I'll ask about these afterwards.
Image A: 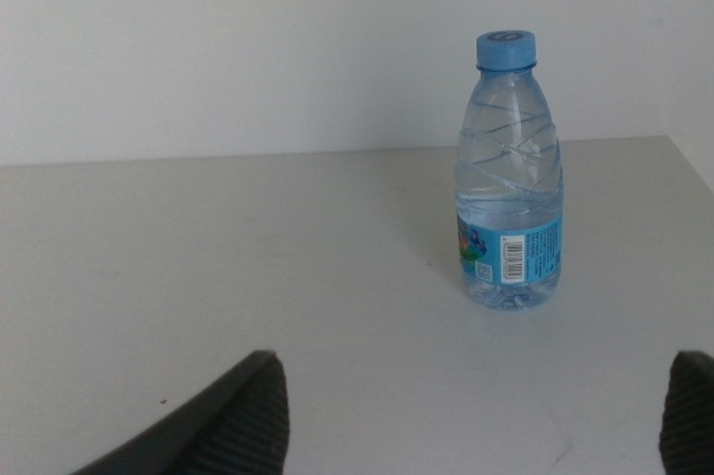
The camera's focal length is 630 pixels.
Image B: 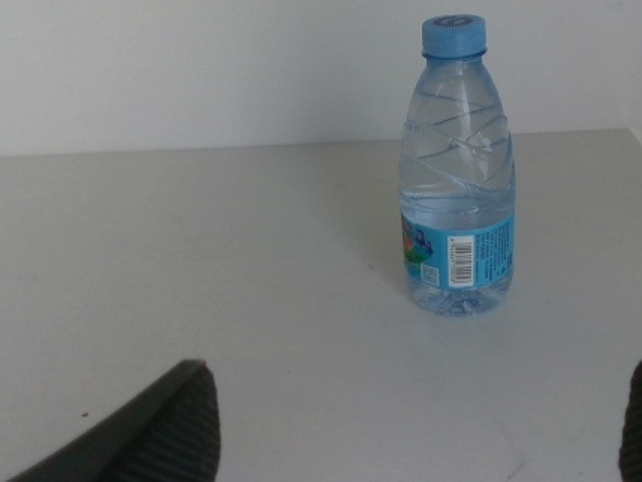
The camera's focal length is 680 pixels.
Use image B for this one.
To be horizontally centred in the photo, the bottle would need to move left.
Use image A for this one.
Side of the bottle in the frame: right.
